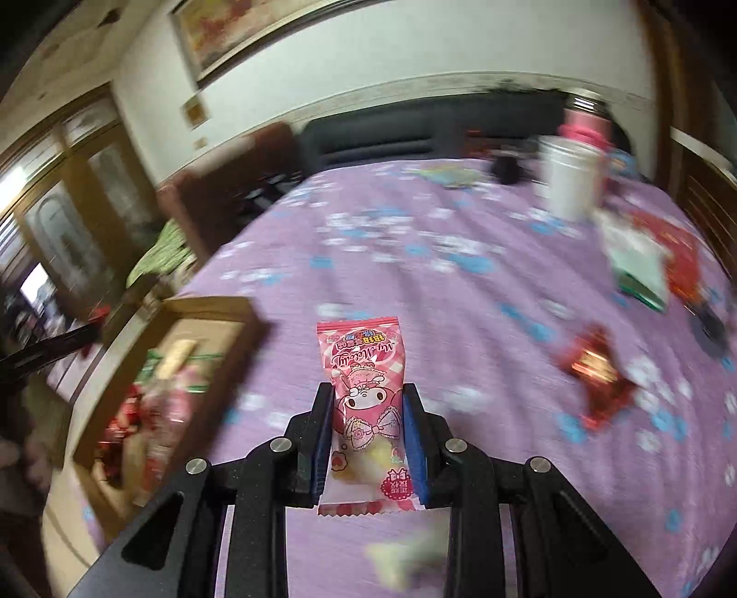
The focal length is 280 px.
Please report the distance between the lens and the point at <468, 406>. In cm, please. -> 19 cm
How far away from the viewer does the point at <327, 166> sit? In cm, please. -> 144 cm
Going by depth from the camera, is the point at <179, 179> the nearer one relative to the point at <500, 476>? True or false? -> false
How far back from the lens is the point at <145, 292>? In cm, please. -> 148 cm
